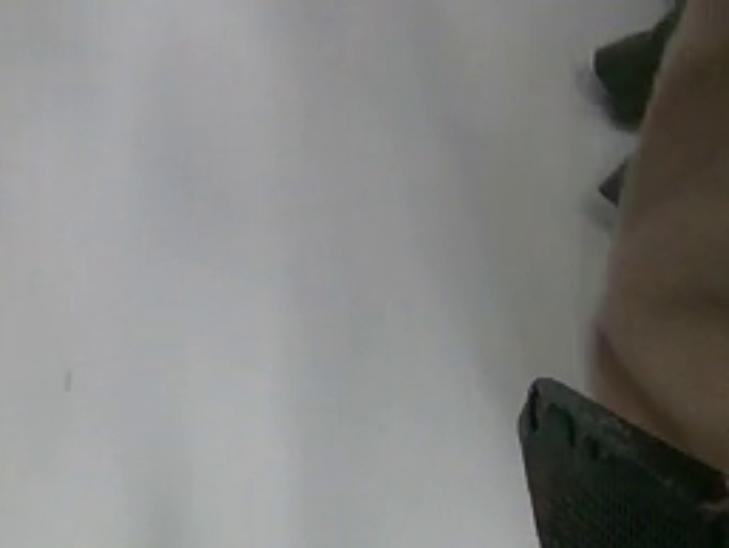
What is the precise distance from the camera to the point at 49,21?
44.1cm

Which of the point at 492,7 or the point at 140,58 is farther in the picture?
the point at 492,7

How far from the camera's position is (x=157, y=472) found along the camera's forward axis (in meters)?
0.352

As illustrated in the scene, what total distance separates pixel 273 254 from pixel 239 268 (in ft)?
0.053

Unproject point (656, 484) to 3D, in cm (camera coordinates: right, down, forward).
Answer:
(2.7, 2.0, 11.2)

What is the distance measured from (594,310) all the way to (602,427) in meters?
0.346

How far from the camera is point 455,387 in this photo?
41.9 centimetres

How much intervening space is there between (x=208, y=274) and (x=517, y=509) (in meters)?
0.137

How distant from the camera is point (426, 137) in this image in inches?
19.20

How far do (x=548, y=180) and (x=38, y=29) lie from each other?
0.228 metres

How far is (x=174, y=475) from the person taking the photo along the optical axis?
0.355 m

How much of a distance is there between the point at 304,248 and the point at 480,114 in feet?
0.413

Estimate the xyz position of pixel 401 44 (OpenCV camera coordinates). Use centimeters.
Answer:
(1.5, -10.5, 51.5)

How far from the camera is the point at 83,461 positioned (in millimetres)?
344

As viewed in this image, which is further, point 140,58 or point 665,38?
point 665,38

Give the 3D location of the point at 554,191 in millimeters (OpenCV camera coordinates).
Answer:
(80, -36, 500)

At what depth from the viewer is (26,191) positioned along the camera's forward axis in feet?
1.283

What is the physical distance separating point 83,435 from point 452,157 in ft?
0.700

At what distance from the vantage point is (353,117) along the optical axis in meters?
0.477

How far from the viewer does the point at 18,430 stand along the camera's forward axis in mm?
340
